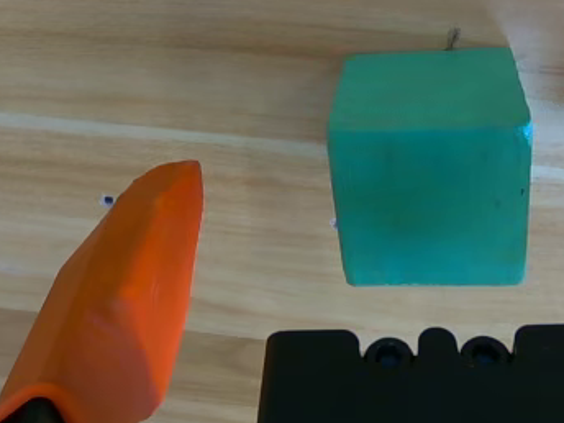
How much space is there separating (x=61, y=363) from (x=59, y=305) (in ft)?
0.042

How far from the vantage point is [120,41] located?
168 millimetres

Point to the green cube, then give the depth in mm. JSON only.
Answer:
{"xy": [432, 166], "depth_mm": 126}

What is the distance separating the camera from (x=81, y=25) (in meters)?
0.167

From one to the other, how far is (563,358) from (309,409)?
3.0cm

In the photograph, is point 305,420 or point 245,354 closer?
point 305,420

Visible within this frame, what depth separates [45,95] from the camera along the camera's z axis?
0.182 metres

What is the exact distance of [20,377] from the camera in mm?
89

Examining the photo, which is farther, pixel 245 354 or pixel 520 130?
pixel 245 354

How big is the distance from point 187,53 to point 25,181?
0.070 m

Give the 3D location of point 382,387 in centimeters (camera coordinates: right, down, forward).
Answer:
(1.2, 2.0, 7.5)

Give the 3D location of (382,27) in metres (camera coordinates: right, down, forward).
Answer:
(0.024, -0.045, 0.152)

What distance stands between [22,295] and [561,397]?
0.200 metres

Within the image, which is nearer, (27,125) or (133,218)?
(133,218)

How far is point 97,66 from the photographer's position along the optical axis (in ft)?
0.569

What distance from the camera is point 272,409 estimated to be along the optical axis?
0.242 ft

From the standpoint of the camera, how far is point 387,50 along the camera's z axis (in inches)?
6.10

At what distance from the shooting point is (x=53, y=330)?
95 mm
